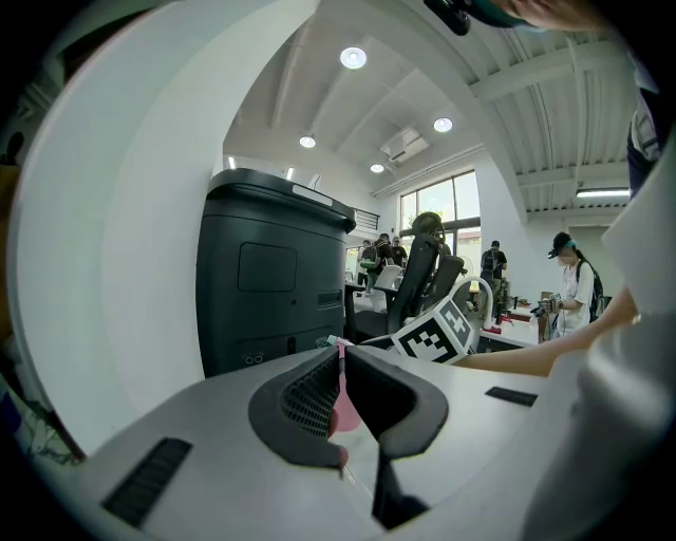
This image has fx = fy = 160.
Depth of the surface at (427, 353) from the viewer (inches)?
About 6.3 inches.
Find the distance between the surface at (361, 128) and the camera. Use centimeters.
About 400.5 centimeters.
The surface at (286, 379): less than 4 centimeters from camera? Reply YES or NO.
NO.
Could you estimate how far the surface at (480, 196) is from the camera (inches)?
About 135.7 inches.
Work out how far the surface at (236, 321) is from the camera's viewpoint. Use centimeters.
About 34.9 centimeters.
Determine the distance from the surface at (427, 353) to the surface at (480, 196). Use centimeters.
About 560.0 centimeters.
